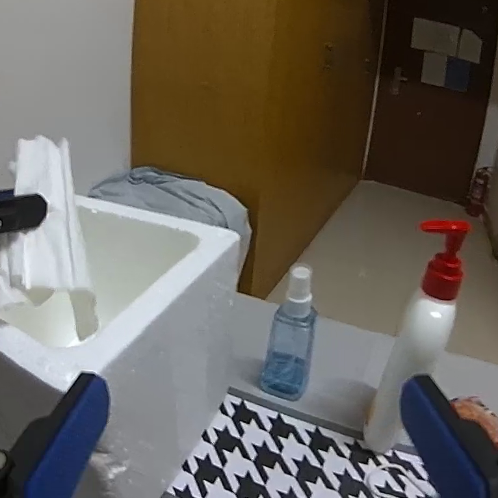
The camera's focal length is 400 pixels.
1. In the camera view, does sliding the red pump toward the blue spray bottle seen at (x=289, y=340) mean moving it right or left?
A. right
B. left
B
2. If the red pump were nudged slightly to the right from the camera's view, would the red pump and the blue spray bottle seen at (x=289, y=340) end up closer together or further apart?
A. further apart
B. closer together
A
